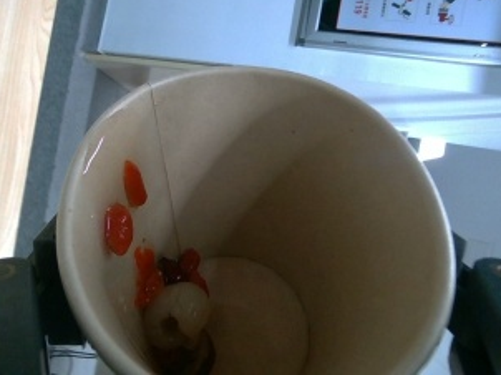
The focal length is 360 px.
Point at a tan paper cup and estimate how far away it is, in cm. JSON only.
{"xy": [289, 185], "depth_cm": 12.3}
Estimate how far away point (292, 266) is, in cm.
14.4
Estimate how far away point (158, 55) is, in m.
1.507
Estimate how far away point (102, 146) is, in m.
0.083
